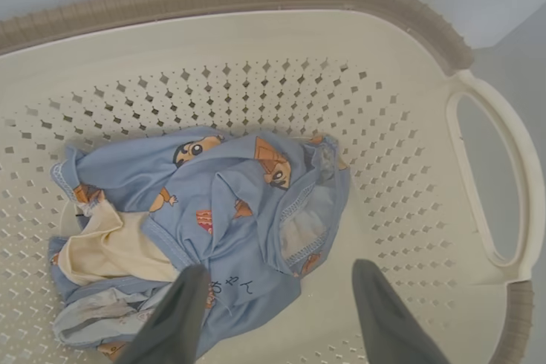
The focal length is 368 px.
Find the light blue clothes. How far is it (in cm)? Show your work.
Pixel: (216, 202)
Opposite edges: (48, 246), (335, 236)
Apparent size = √((335 - 48)² + (246 - 236)²) = 287 px
True size ≈ 19.4 cm
Depth = focal length × true size / apparent size = 368 × 19.4 / 287 = 24.9 cm
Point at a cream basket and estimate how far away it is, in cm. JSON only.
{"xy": [261, 76], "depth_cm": 23.4}
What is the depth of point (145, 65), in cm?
20.3
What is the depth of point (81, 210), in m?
0.245
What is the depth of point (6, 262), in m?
0.202
